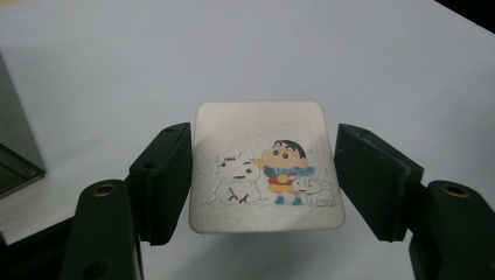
> Please report the distance between the lens and the small square white card. Report lengths in centimeters. Format: JSON
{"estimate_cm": 8.7}
> Please work out how wide the small square white card is. Report lengths in centimeters. Format: JSON
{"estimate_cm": 5.0}
